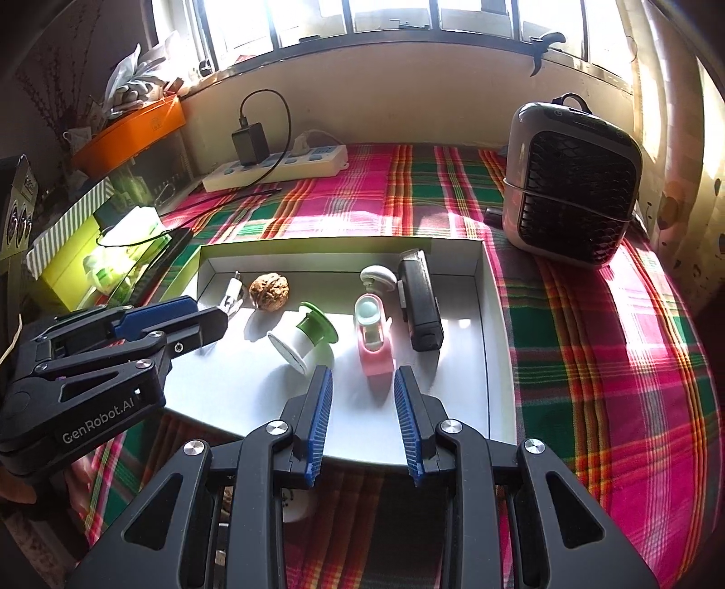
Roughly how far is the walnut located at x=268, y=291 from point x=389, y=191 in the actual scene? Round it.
20 cm
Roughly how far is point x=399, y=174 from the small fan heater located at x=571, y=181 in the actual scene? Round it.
24 cm
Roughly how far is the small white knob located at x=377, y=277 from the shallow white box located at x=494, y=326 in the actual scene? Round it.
8 cm
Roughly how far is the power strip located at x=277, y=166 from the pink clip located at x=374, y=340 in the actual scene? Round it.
34 cm
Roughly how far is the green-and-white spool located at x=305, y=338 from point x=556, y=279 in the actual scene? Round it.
20 cm
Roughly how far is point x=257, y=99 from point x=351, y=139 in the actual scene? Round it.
21 cm
